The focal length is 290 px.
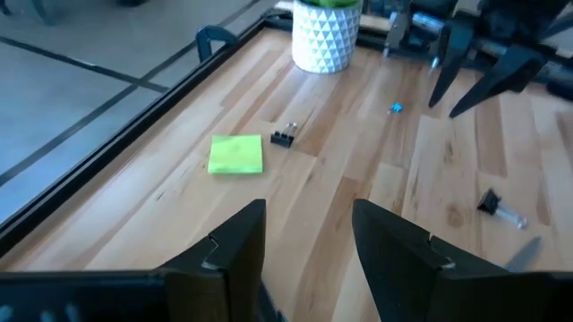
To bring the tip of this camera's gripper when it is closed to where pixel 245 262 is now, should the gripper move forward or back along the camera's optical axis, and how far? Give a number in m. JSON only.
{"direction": "back", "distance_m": 0.038}

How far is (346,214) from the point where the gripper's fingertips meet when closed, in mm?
275

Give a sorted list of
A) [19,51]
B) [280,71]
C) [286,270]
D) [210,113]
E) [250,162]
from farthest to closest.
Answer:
[19,51], [280,71], [210,113], [250,162], [286,270]

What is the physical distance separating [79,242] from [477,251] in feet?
1.546

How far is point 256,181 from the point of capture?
407 millimetres

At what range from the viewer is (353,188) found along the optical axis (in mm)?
401

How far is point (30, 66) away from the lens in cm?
229.5

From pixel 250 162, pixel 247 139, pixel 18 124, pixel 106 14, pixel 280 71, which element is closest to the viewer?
pixel 250 162

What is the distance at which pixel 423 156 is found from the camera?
17.42 inches

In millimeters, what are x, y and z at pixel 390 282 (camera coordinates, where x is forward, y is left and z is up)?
(78, -28, -32)

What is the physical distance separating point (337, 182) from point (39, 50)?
3.164 metres

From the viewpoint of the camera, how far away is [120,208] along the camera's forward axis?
14.64 inches

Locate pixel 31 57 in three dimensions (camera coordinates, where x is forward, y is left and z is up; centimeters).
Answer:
(237.8, 212.4, 87.6)

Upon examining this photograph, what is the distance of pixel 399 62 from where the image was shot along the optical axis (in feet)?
2.086

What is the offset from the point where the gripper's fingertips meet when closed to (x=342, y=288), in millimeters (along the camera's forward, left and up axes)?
(201, -48, -115)

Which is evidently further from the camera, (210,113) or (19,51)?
(19,51)

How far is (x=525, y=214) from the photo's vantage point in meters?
0.375

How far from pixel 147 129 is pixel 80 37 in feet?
9.600

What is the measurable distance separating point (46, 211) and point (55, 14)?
3605mm

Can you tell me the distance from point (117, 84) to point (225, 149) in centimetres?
215.1

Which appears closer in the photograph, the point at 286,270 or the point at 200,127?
the point at 286,270

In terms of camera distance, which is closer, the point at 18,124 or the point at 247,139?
the point at 247,139

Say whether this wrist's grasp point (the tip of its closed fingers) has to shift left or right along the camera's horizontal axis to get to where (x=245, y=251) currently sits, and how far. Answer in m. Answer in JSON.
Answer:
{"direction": "left", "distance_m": 0.021}

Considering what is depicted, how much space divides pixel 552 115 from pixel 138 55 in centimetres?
271.4

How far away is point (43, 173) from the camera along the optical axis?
61.88 inches

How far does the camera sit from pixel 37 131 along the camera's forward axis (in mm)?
1793

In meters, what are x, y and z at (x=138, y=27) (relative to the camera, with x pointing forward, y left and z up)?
(2.773, 1.447, 1.315)
